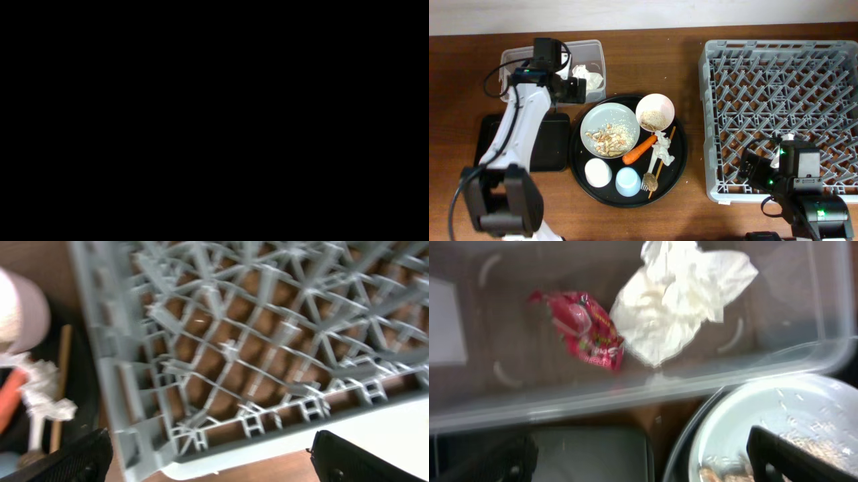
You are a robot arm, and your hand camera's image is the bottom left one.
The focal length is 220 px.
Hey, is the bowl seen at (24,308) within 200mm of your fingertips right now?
No

